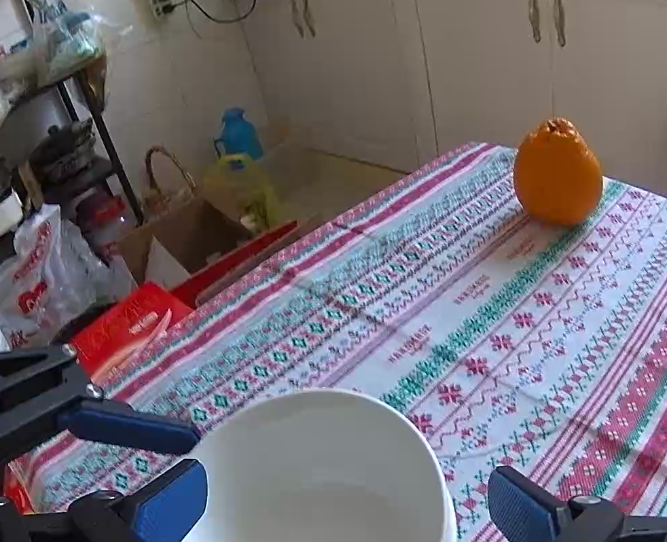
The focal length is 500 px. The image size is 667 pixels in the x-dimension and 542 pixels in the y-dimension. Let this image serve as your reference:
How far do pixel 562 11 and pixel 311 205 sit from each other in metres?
1.078

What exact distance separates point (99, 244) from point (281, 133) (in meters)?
0.849

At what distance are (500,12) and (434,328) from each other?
3.268ft

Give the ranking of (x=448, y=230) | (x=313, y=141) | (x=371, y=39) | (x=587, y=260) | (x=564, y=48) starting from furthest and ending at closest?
1. (x=313, y=141)
2. (x=371, y=39)
3. (x=564, y=48)
4. (x=448, y=230)
5. (x=587, y=260)

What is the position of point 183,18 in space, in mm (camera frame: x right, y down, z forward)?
(-539, -933, 1622)

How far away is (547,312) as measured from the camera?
1.126ft

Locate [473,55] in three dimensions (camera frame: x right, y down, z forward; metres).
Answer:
(0.340, -0.553, 1.161)

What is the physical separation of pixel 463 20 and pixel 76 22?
37.35 inches

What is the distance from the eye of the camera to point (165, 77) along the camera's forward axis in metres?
1.667

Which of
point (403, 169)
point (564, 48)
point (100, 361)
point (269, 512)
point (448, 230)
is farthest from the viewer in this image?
point (403, 169)

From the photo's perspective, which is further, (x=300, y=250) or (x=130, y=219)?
(x=130, y=219)

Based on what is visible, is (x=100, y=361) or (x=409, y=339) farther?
(x=100, y=361)

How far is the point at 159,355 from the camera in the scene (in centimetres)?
39.1

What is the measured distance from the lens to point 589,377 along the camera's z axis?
288 millimetres

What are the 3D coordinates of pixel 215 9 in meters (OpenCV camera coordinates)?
(-0.434, -0.986, 1.674)

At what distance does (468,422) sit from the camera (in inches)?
11.12

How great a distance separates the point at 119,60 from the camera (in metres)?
1.545

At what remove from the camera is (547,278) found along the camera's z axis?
1.218 ft

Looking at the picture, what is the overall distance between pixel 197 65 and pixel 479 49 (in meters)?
1.055

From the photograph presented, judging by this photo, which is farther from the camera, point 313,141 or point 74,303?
point 313,141

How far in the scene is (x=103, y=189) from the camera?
1504mm

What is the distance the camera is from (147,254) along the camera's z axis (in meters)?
1.136

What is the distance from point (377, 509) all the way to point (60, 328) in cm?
112.4
